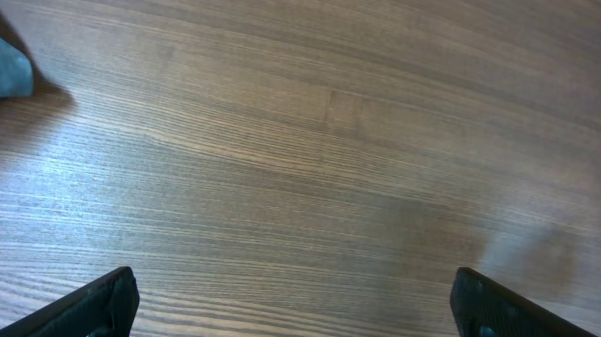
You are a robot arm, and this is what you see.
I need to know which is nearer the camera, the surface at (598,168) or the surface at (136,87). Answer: The surface at (136,87).
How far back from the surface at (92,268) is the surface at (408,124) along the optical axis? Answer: 11.3 cm.
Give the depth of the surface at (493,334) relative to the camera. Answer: 8.0 cm.
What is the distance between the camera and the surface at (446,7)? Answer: 42.5 cm.
